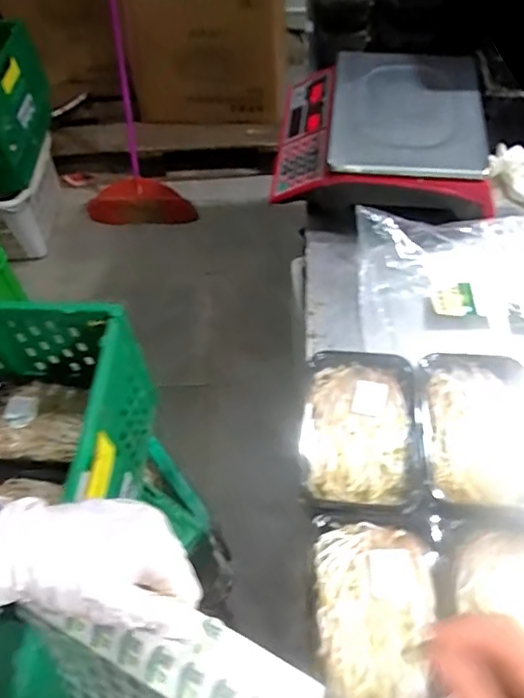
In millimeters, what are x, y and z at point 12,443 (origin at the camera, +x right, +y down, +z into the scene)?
(-318, 121, 697)

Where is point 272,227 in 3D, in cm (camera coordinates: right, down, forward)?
(3.6, -42.1, 188.1)

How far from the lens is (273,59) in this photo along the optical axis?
207.0 cm

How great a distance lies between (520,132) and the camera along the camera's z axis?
1028mm

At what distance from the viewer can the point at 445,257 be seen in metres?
0.782

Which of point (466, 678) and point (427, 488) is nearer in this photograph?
point (466, 678)

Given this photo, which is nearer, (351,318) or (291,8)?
(351,318)

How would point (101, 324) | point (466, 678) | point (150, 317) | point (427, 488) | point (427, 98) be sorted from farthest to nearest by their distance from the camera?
point (150, 317) > point (427, 98) > point (101, 324) > point (427, 488) > point (466, 678)

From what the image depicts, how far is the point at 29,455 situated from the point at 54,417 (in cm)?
5.5

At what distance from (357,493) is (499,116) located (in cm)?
83.7

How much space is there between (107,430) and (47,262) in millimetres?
1603

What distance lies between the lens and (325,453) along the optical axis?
587 mm

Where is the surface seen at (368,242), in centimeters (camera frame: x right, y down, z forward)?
(15.7, -15.6, 80.4)

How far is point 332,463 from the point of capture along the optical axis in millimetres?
575

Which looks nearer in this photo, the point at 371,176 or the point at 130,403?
the point at 130,403

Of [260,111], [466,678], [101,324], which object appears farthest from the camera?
[260,111]

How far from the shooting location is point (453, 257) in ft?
2.563

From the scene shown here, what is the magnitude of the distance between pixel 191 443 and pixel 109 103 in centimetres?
157.3

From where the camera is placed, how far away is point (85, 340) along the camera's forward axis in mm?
691

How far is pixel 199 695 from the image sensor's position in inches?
12.49

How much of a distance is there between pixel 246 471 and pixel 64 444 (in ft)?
3.148

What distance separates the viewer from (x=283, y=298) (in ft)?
5.871

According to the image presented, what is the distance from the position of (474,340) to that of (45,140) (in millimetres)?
1658
